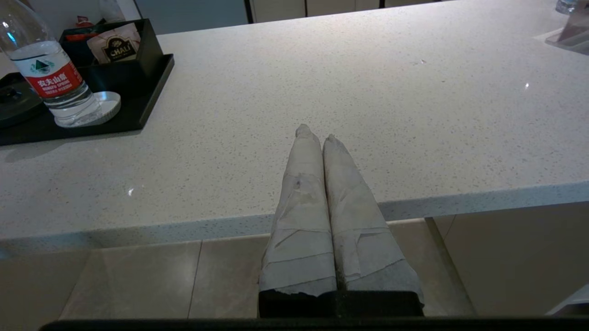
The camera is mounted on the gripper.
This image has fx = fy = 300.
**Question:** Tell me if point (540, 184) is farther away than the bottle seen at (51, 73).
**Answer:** No.

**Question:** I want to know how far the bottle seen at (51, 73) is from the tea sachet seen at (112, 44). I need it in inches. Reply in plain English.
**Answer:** The distance from the bottle seen at (51, 73) to the tea sachet seen at (112, 44) is 5.3 inches.

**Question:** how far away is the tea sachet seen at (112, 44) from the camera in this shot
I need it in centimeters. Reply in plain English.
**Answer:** Seen from the camera, the tea sachet seen at (112, 44) lies at a depth of 50.6 centimeters.

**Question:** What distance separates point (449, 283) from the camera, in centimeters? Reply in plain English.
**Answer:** Along the camera's viewing axis, point (449, 283) is 108.9 centimeters out.

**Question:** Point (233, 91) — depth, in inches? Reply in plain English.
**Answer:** The depth of point (233, 91) is 19.1 inches.

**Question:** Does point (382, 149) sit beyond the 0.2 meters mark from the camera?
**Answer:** Yes.

